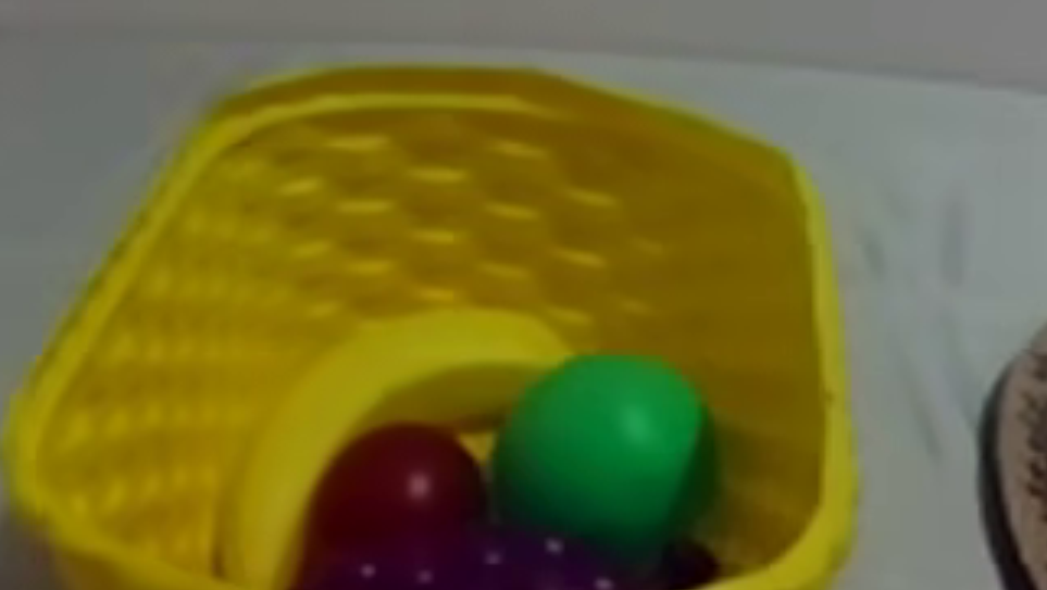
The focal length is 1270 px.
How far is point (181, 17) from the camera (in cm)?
64.6
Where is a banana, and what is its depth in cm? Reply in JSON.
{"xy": [360, 399], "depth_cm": 38.0}
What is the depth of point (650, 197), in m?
0.386
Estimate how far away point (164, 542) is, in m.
0.315
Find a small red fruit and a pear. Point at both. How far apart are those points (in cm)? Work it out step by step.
Small red fruit: pixel (393, 497), depth ≈ 32.9 cm
Pear: pixel (601, 454), depth ≈ 33.0 cm
Difference in the image plane ≈ 5.6 cm
Depth difference = 33.0 - 32.9 = 0.1 cm
Straight-line distance = sqrt(difference in the image plane^2 + depth difference^2) = sqrt(5.6^2 + 0.1^2) = 5.6 cm
